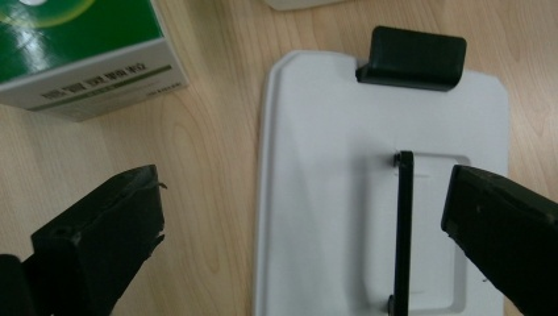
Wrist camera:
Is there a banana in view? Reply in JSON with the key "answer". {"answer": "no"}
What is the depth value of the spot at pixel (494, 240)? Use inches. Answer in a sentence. From the look of it, the spot at pixel (494, 240) is 2.7 in from the camera.
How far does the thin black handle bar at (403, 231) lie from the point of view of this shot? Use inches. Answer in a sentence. The thin black handle bar at (403, 231) sits 5.9 in from the camera.
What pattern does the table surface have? It has a light brown wood-grain pattern.
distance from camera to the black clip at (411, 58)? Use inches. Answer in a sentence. Along the camera's viewing axis, the black clip at (411, 58) is 6.9 in out.
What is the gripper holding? The gripper is open and isn't holding anything.
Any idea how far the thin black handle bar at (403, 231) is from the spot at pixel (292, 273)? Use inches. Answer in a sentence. Measured in 3D, the distance from the thin black handle bar at (403, 231) to the spot at pixel (292, 273) is 2.8 in.
